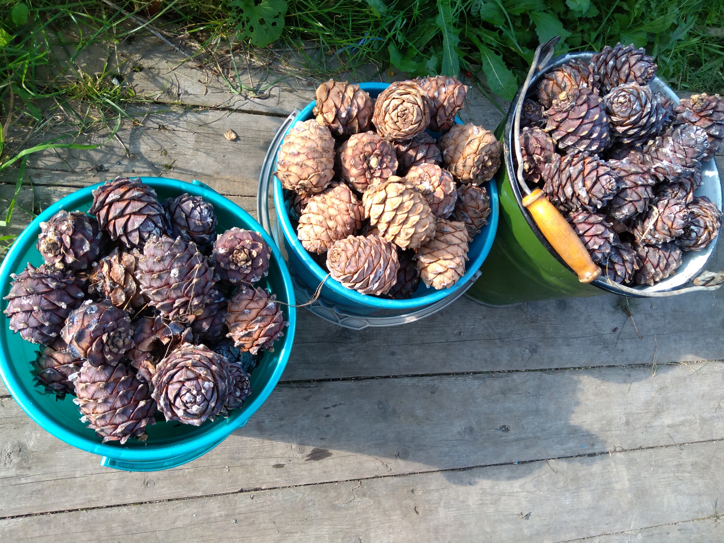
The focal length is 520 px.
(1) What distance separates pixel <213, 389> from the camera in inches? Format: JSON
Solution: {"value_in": 18.1}
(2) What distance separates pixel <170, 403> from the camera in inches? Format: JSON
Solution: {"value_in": 18.0}
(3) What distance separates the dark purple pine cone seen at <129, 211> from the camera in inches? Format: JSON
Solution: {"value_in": 19.5}
